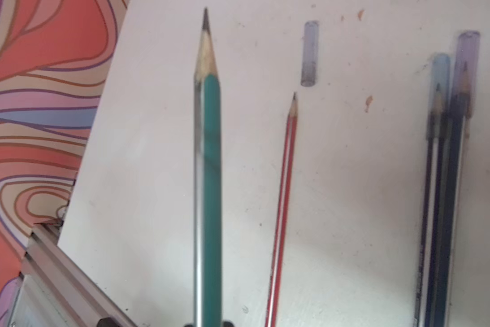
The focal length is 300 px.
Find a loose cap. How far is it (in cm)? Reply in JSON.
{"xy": [310, 53], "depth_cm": 23.5}
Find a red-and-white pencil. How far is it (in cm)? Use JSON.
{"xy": [282, 225], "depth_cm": 22.6}
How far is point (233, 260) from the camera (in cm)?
24.6
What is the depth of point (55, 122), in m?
0.445
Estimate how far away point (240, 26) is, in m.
0.285
